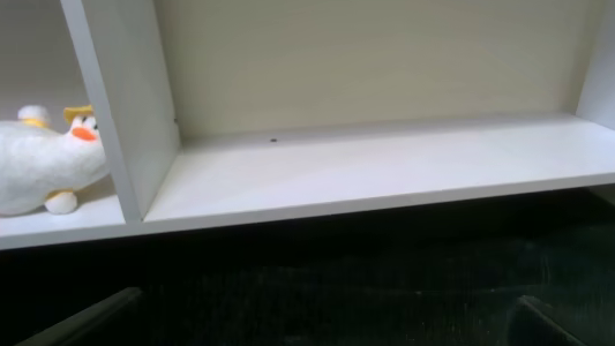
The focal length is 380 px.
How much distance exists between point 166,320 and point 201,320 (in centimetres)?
3.1

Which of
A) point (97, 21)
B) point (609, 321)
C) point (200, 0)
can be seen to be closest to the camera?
point (97, 21)

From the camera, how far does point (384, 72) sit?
0.47 metres

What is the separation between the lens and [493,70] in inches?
18.99

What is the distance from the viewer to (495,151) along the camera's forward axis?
39.8 centimetres

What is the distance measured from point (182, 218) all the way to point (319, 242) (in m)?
0.16

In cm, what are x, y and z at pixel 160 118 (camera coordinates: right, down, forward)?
(-14.4, -5.4, 38.2)

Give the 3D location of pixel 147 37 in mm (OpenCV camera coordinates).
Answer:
(-149, -127, 364)

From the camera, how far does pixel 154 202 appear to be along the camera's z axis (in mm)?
331

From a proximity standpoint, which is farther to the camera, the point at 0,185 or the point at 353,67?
the point at 353,67

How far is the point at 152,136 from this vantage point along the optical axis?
1.154ft

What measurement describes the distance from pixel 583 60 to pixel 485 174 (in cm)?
29.3

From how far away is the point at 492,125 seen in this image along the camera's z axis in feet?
1.55

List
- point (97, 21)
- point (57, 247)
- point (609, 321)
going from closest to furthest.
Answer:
point (97, 21), point (609, 321), point (57, 247)

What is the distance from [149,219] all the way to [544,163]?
37.2 centimetres

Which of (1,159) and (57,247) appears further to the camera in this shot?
(57,247)

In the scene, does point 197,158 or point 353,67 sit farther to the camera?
point 353,67

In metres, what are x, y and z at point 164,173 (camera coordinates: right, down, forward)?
(-0.138, 0.001, 0.375)

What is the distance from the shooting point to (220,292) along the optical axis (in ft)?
1.17

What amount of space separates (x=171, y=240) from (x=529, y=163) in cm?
39.7

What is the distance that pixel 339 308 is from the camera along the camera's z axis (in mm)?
327

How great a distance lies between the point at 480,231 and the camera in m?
0.42

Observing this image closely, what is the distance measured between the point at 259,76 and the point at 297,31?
0.222 ft
